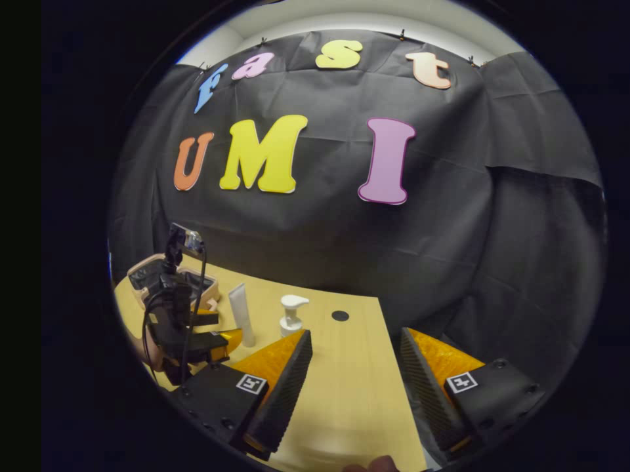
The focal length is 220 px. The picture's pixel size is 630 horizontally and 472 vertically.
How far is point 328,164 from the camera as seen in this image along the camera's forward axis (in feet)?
2.151

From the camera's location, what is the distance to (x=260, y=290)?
0.737m

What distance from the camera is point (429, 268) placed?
67.0 cm

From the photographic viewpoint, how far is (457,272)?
2.190 feet

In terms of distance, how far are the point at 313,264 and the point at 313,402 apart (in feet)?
1.720

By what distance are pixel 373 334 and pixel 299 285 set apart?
357mm

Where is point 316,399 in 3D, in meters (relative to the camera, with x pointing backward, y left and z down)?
(-0.295, 0.016, 0.347)

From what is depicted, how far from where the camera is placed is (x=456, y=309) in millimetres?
688

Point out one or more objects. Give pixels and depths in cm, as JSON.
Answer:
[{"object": "tube", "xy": [241, 314], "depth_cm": 41.9}]

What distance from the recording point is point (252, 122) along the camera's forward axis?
68.8 cm

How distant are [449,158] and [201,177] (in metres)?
0.950

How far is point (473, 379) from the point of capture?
0.158 feet

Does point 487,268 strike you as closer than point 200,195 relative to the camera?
Yes

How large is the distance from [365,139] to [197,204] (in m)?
0.720

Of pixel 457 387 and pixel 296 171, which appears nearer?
pixel 457 387

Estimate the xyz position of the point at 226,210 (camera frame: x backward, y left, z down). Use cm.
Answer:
(-78.4, 34.4, -11.6)

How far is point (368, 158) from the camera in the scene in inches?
24.57
